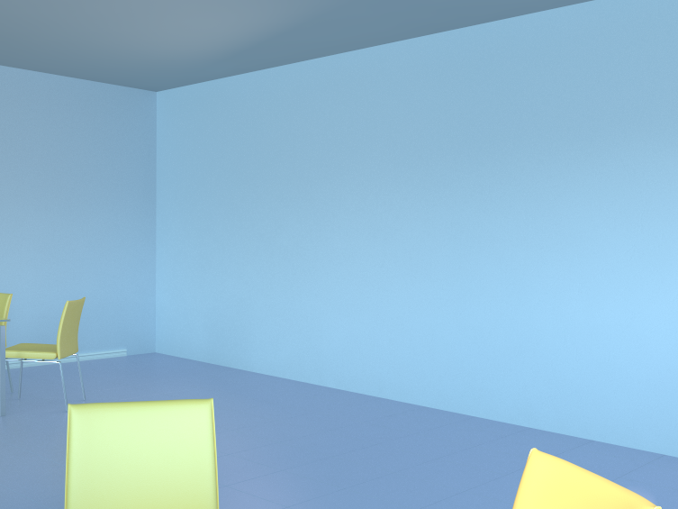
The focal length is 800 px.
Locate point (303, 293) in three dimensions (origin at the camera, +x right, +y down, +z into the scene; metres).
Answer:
(-0.27, 0.30, 6.14)

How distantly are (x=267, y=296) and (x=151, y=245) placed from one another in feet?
5.61

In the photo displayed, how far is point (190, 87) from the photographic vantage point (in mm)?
7232

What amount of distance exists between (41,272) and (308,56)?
2.91 m

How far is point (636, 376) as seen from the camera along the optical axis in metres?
4.33

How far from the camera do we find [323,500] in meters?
3.34

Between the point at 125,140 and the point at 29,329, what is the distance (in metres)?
1.93

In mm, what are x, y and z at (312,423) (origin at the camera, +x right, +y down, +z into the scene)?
(-156, 1010, 4743)

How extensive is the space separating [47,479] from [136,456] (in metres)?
1.95

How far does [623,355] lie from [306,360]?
98.8 inches

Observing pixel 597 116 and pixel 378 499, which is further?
pixel 597 116

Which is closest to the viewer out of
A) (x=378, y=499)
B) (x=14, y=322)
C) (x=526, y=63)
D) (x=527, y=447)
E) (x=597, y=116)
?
(x=378, y=499)

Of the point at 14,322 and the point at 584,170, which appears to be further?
the point at 14,322

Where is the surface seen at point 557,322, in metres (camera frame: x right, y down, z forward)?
(1.25, 0.39, 4.65)

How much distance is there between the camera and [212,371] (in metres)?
6.56

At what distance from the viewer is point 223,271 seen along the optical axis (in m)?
6.86

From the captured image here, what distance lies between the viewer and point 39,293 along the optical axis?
6.71 meters

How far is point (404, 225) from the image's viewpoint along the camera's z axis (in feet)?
17.8

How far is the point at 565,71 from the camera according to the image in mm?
4807

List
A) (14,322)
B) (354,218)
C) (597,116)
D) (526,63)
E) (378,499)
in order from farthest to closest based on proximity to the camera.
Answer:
(14,322) > (354,218) > (526,63) > (597,116) > (378,499)

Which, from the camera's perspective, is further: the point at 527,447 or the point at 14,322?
the point at 14,322

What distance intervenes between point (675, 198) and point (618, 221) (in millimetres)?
316

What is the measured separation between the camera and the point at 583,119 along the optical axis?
15.4ft
